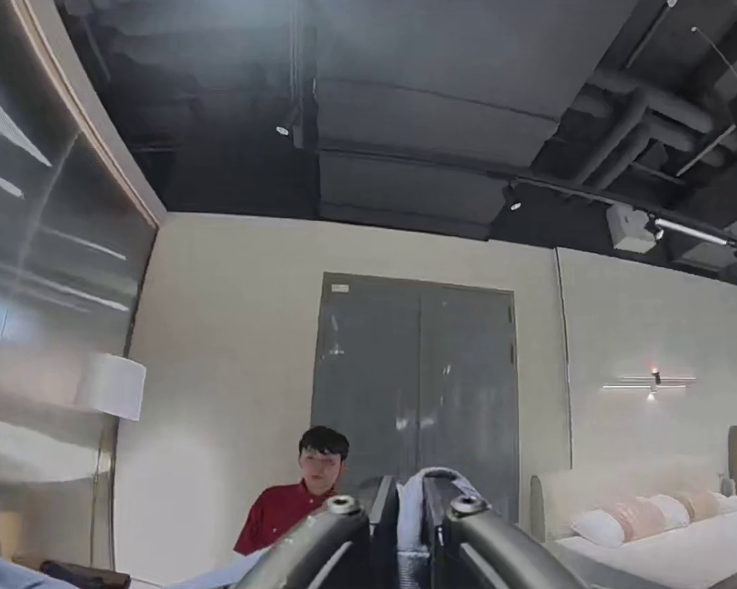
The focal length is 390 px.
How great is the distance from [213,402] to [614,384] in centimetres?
300.0

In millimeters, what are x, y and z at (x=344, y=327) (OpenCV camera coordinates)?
(-172, 230, 2713)

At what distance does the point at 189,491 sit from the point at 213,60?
9.832ft

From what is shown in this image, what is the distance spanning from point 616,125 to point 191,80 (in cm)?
340.5

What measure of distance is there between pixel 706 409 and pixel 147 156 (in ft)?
18.819

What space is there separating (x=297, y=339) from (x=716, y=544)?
2.885 metres

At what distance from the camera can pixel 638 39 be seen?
2005 millimetres

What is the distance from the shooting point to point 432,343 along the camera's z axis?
271.6 cm

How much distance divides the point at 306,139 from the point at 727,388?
4.304 meters

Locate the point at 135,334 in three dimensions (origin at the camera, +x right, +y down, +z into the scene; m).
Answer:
(-1.709, 0.262, 2.552)

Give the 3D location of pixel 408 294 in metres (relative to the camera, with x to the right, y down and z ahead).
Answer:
(0.287, 0.001, 2.842)

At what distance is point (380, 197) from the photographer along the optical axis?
8.937 ft

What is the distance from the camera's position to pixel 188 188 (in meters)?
3.081

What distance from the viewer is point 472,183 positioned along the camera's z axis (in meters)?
2.456

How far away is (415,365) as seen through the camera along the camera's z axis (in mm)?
2651

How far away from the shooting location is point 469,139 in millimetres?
2088

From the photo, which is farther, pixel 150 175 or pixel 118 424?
pixel 150 175

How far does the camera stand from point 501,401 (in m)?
2.583

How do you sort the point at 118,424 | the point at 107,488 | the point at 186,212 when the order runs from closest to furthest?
the point at 107,488, the point at 118,424, the point at 186,212

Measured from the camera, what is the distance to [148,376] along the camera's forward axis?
2.437 meters

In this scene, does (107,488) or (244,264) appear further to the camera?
(244,264)

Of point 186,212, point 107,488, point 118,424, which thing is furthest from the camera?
point 186,212

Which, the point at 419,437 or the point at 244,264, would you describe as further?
the point at 244,264
